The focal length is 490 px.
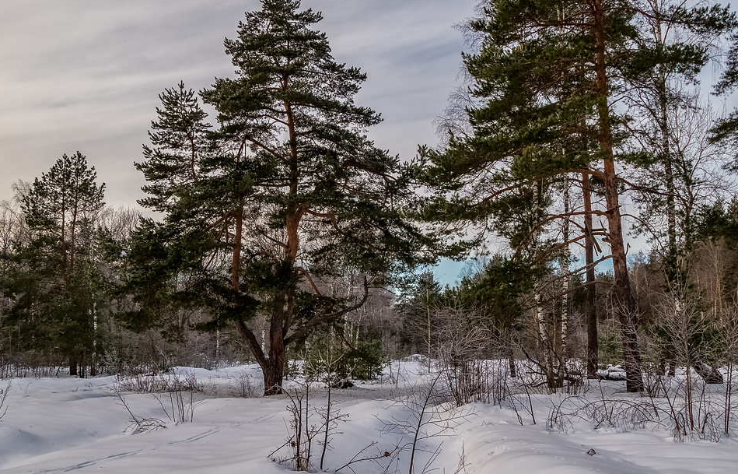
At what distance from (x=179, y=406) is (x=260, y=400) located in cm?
219

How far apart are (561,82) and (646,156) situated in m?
2.82

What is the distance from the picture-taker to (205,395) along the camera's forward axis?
40.2 feet

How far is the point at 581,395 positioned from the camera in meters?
8.68

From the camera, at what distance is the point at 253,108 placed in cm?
1179

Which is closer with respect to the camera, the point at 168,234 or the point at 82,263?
the point at 168,234

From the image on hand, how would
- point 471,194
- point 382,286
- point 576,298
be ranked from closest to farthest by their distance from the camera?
1. point 471,194
2. point 382,286
3. point 576,298

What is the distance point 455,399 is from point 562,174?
565cm

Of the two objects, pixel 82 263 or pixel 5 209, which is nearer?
pixel 82 263

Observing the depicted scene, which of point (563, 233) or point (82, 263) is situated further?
point (82, 263)

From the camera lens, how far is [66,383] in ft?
49.4

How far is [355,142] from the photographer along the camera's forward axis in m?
12.2

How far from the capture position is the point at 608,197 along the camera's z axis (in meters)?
9.77

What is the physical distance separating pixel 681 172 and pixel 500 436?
7573 mm

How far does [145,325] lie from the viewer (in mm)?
11767

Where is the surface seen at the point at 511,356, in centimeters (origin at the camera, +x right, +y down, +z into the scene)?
(233, 195, 792)

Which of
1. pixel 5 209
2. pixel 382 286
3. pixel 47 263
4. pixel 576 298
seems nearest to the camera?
pixel 382 286

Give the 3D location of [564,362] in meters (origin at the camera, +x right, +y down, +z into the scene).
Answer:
(3.51, 2.25, 8.66)

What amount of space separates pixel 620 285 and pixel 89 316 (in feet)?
59.2

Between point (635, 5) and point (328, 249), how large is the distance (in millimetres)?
9254

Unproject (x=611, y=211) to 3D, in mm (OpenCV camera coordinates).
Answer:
(4758, -490, 9596)

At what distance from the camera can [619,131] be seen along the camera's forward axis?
382 inches

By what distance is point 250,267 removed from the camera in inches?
460
